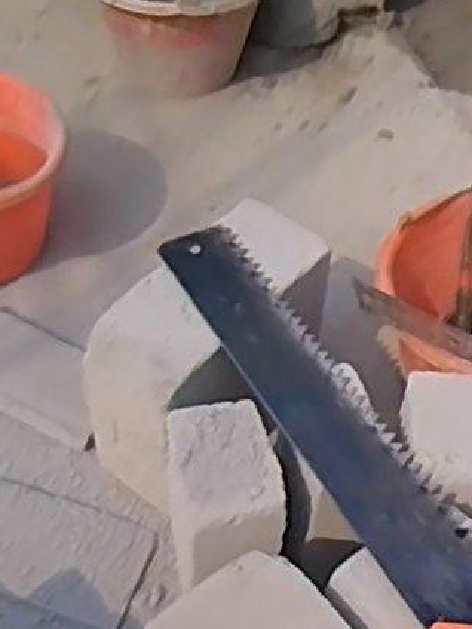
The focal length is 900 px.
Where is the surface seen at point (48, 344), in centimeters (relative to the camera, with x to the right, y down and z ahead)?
(-19.5, 3.2, 93.8)

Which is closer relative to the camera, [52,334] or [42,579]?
[42,579]

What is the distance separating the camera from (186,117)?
123.2cm

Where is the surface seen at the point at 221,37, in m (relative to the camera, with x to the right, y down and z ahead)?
(-0.018, -0.356, 1.206)

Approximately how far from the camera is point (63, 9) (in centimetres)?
137.0

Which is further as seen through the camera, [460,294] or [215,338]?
[460,294]

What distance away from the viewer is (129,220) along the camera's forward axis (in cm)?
109.7

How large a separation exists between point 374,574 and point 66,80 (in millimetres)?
910

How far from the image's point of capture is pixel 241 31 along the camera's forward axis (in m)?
1.224

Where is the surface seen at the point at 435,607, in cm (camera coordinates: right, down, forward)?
(12.8, 18.8, 56.8)

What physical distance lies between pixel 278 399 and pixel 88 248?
1.506 ft

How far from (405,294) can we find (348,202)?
0.261 meters

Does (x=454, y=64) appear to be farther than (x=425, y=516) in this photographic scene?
Yes

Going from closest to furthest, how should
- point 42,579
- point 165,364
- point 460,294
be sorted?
point 165,364 → point 42,579 → point 460,294

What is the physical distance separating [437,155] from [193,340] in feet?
2.015

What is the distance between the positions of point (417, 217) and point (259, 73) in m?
0.538

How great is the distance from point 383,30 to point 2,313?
29.63 inches

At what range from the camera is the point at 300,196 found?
1.136 m

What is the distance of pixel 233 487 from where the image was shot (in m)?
0.636

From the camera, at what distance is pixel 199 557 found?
2.092ft

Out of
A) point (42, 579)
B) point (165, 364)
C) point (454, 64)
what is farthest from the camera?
point (454, 64)

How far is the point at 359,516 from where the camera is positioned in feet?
2.004

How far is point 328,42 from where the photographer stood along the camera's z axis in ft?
4.404
